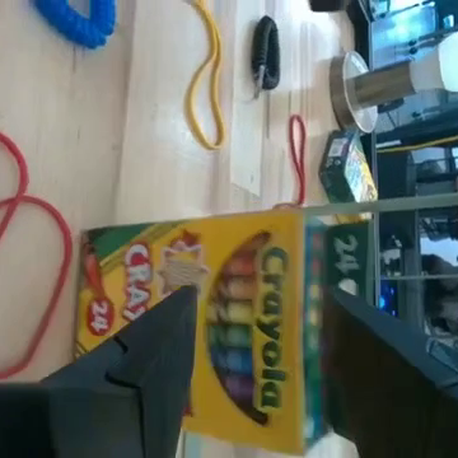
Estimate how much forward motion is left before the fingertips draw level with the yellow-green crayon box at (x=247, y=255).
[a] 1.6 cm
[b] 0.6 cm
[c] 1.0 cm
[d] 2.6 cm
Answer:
d
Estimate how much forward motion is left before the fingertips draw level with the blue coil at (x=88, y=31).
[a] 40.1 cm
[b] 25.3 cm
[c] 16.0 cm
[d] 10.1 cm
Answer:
d
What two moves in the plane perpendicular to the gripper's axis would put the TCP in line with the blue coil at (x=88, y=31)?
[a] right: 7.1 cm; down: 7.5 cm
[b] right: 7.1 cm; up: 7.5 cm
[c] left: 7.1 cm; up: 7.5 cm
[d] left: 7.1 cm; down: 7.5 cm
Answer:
c
